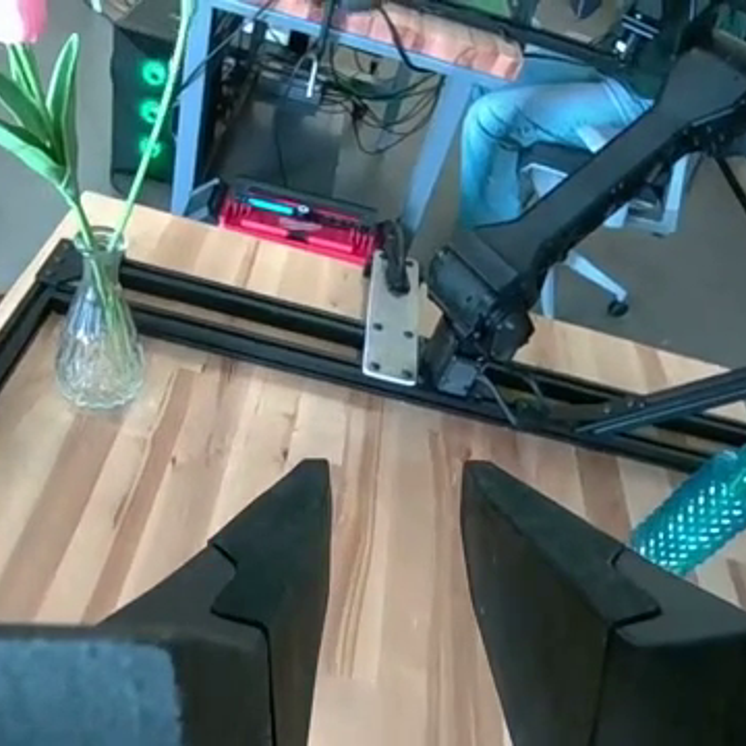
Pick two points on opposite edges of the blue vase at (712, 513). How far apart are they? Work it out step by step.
Real span ≈ 5.2 cm
Edges: (687, 480), (731, 537)
Apparent span = √((731 - 687)² + (537 - 480)²) = 72 px
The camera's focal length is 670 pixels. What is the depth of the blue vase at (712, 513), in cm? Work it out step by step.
Depth = focal length · real span / apparent span = 670 · 5.2 / 72 = 48.4 cm
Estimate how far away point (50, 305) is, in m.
0.58
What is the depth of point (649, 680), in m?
0.06
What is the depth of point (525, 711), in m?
0.08
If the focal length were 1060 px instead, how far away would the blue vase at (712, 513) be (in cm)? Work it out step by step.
Depth = focal length · real span / apparent span = 1060 · 5.2 / 72 = 76.6 cm
